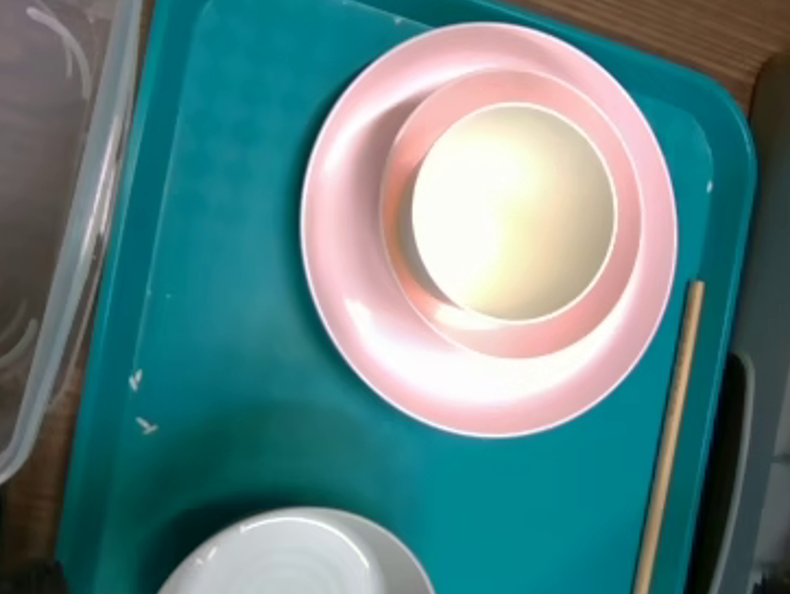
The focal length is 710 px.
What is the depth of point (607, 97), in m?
0.334
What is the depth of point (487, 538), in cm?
35.2
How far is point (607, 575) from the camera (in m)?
0.376
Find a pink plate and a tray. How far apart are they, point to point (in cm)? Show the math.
Pink plate: at (472, 394), depth ≈ 33.4 cm
Tray: at (516, 514), depth ≈ 35.7 cm
Gap across the image ≈ 6.6 cm
Depth gap = 35.7 − 33.4 = 2.3 cm
Distance = √(gap across the image² + depth gap²) = √(6.6² + 2.3²) = 7.0 cm
